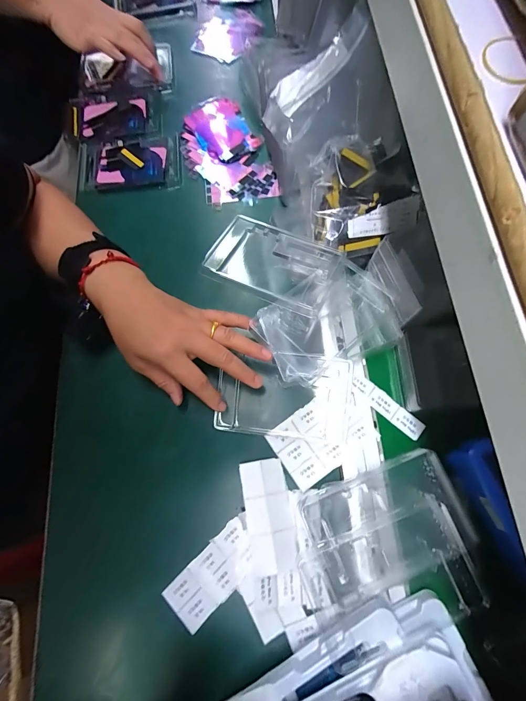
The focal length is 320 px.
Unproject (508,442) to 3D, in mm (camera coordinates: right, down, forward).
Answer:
(119, 45, 153)

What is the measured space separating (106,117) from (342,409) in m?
0.507

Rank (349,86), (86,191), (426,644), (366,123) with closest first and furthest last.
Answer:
(426,644), (349,86), (366,123), (86,191)

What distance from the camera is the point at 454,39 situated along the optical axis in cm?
16.1

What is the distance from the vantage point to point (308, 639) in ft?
0.905

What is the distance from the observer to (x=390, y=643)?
0.829 ft

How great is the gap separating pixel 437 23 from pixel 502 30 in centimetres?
3.2

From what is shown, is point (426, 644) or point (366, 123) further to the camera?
point (366, 123)

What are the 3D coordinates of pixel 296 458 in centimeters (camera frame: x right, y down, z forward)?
(3.4, 10.9, 31.9)

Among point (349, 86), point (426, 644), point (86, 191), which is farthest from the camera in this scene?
point (86, 191)

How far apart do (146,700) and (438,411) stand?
436 mm

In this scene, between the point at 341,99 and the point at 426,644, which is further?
the point at 341,99

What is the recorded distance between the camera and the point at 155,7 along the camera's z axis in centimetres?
50.7

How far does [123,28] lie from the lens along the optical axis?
414 mm

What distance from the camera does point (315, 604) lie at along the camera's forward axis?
28.4 centimetres

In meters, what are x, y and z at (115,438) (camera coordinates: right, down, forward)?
(-0.224, 0.134, 0.480)

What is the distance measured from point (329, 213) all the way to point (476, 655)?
0.415 metres

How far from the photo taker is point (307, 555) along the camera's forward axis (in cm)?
29.2

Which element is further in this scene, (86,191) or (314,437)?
(86,191)

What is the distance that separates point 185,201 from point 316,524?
409 millimetres

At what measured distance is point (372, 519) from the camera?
30.0 cm

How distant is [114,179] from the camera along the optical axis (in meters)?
0.418

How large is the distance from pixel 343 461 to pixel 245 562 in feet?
0.430
